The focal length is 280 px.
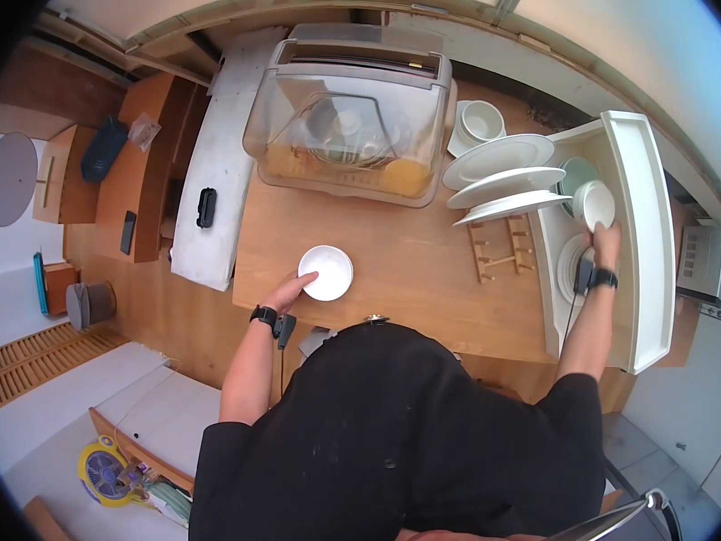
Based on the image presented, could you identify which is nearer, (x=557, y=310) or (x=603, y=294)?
(x=603, y=294)

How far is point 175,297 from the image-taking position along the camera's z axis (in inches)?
62.23

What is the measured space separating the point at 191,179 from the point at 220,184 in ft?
0.44

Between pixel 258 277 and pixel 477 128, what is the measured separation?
63.9 cm

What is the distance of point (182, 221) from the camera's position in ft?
2.34

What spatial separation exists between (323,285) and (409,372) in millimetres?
288

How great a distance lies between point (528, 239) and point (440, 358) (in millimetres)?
410

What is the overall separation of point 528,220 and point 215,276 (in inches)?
33.52

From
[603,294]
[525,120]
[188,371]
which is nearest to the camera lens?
[603,294]

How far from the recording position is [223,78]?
0.64 meters

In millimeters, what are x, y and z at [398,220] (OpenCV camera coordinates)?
(87, -114, 629)

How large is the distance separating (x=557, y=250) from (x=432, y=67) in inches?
20.97

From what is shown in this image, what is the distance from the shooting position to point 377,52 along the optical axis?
34.8 cm

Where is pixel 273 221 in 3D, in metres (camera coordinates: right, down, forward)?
(-0.211, -0.118, 0.643)

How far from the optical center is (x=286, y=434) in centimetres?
26.3

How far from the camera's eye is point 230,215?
0.68 meters

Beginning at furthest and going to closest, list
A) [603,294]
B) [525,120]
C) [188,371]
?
1. [188,371]
2. [525,120]
3. [603,294]

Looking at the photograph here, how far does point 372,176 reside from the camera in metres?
0.58

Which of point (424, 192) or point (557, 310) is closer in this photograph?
point (424, 192)

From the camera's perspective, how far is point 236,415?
0.34 m

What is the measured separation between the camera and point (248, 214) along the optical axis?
65.8cm

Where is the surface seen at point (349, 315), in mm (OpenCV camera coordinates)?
(-26, 110, 668)

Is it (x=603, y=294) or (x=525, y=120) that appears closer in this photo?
(x=603, y=294)
